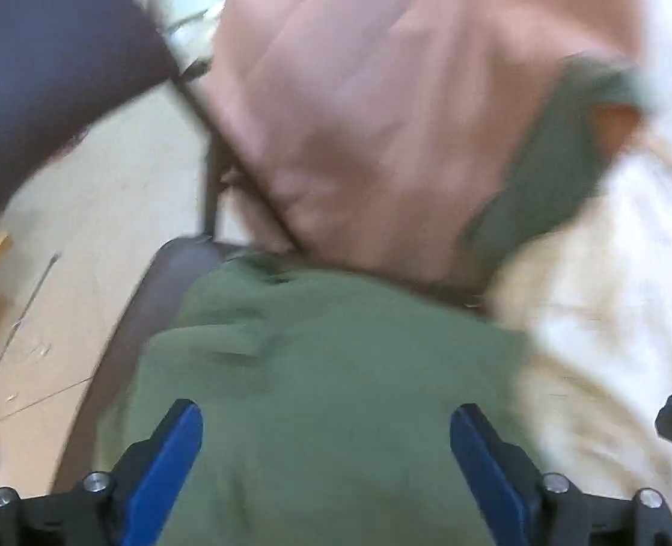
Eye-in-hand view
Prompt: Please determine whether pixel 177,460 is closer to the camera than pixel 606,245. Yes or no?
Response: yes

Prompt: what depth is pixel 274,68 at
Tell me briefly.
Response: Somewhere near 362 mm.

Prompt: Estimate the true distance between pixel 148,102 and pixel 372,34. Tell me briefly.
Response: About 1349 mm, straight-line.

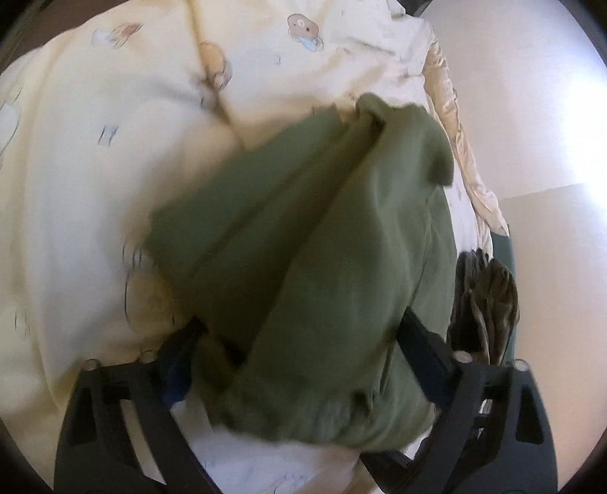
Prompt: Please determine whether pixel 477,184 is closer to the camera than pixel 298,318. Yes or no?
Response: no

Prompt: what depth is pixel 462,383 at
Tell me briefly.
Response: Somewhere near 51 mm.

Prompt: Estimate the true distance between pixel 462,383 and pixel 298,318. Tell me briefly.
Response: About 60 mm, straight-line.

